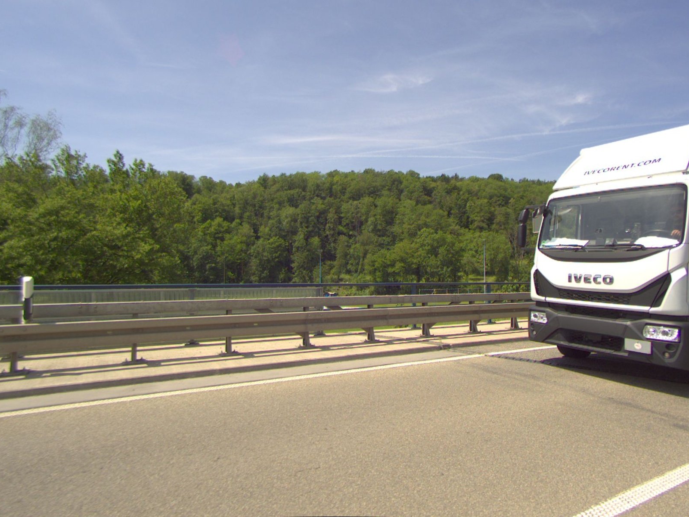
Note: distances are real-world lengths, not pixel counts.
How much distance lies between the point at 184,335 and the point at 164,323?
0.31 metres

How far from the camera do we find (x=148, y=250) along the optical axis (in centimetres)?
2181

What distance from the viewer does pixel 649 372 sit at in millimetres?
6076

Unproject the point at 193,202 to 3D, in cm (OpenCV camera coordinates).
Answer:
(-943, -332, 2627)

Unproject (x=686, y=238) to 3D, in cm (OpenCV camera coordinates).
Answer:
(470, -27, 591)

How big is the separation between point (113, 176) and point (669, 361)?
25062mm

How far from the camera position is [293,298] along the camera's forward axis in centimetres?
705

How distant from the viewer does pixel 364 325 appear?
782 cm

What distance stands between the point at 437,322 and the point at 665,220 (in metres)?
4.81

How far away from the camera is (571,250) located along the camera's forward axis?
7.12m

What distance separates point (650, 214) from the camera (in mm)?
6626

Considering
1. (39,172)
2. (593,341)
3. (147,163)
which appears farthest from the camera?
(147,163)

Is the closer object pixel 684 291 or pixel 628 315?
pixel 684 291

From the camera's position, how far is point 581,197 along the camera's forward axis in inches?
289

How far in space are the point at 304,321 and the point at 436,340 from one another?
252 cm

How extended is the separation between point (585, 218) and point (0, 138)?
125 feet

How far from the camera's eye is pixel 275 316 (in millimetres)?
6638

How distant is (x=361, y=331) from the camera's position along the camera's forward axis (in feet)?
28.3

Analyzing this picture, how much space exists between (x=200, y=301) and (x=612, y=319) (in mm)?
6263

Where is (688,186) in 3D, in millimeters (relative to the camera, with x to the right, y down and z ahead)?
(4743, -952, 5934)

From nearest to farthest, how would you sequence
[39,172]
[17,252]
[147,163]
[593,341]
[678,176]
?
[678,176] < [593,341] < [17,252] < [39,172] < [147,163]

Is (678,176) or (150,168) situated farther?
(150,168)

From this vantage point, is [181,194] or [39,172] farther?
[181,194]
